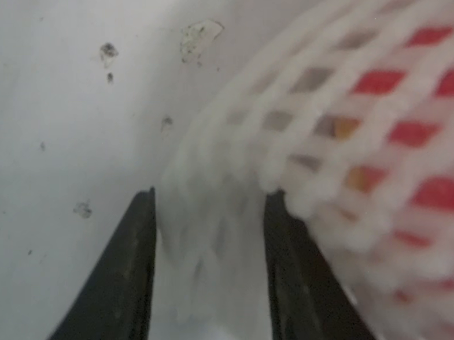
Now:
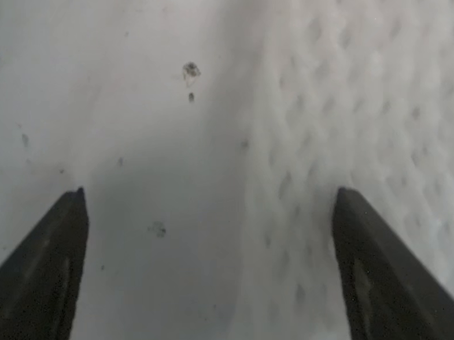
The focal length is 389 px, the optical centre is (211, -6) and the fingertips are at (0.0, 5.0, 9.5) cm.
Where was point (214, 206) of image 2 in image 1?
[139, 183]
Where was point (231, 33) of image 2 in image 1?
[147, 12]
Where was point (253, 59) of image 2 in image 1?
[170, 37]
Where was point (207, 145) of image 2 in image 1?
[128, 124]
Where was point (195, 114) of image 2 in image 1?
[114, 94]
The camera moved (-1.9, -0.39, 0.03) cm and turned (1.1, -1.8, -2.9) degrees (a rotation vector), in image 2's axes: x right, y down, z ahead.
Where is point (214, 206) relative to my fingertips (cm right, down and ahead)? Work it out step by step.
Same point in image 1: (139, 183)
Lens distortion: small
Corrected for the turn = (139, 183) rotated by (-1.1, 1.8, 2.9) degrees = (141, 188)
Parallax in x = 141 - 214 = -73 px
Pixels from centre = 141 - 211 = -70 px
Depth = (focal length × move right - pixels from centre × move ahead) / parallax = (389 × (-1.9) - (-70) × 0.03) / (-73) = (-739.1 - (-2.1)) / (-73) = -737 / (-73) = 10.1 cm
Right of the camera ≈ 0.1 cm
Down from the camera ≈ 5.2 cm
Offset = (right, down, depth) - fingertips = (0.1, 5.2, 10.1) - (0.0, 5.0, 9.5) = (0.1, 0.2, 0.6) cm
Would the fingertips close on that exact spot? yes
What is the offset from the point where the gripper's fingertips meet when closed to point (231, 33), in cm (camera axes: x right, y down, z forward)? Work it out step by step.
Same point in image 1: (147, 12)
Lens distortion: small
Corrected for the turn = (147, 12) rotated by (-1.1, 1.8, 2.9) degrees = (158, 16)
Parallax in x = 158 - 231 = -73 px
Pixels from centre = 158 - 211 = -53 px
Depth = (focal length × move right - pixels from centre × move ahead) / parallax = (389 × (-1.9) - (-53) × 0.03) / (-73) = (-739.1 - (-1.59)) / (-73) = -737.51 / (-73) = 10.1 cm
Right of the camera = (x - centre x) × depth / focal length = (231 - 211) × 10.1 / 389 = 0.5 cm
Down from the camera = (y - centre y) × depth / focal length = (33 - (-6)) × 10.1 / 389 = 1.0 cm
Offset = (right, down, depth) - fingertips = (0.5, 1.0, 10.1) - (0.0, 5.0, 9.5) = (0.5, -4.0, 0.6) cm
Would the fingertips close on that exact spot? no
